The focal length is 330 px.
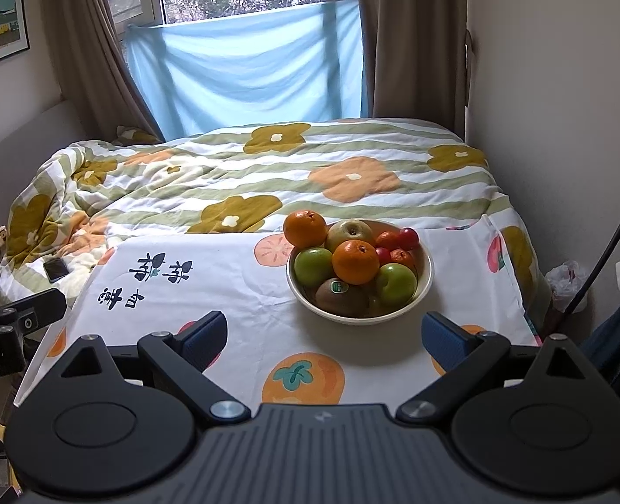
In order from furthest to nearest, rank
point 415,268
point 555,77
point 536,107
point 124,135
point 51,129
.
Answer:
point 124,135, point 51,129, point 536,107, point 555,77, point 415,268

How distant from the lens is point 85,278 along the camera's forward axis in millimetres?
787

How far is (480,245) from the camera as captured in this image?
0.473 meters

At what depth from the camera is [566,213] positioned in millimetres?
751

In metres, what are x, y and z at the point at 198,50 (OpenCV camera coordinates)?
(-0.610, -1.068, 1.419)

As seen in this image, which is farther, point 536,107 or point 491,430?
point 536,107

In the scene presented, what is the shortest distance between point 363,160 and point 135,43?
1.462 metres

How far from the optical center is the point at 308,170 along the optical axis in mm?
1092

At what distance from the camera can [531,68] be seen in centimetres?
76.7

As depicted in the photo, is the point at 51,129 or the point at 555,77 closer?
the point at 555,77

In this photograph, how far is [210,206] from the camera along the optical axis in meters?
1.007

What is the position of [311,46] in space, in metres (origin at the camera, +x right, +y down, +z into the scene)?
(-0.001, -1.049, 1.425)

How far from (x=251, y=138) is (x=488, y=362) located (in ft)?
4.626

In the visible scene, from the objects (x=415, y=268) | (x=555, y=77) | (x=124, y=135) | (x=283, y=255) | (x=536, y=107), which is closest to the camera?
(x=415, y=268)

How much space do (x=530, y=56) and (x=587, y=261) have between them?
0.690 m

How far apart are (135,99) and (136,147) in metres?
0.349

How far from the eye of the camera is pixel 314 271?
421 millimetres

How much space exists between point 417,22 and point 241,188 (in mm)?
1099

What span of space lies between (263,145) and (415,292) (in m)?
1.059

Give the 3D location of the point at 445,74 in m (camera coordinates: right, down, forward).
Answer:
(0.649, -0.855, 1.305)

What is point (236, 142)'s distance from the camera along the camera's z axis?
52.92 inches

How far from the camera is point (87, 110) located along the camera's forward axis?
4.762 ft

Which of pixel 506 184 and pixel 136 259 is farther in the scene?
pixel 506 184
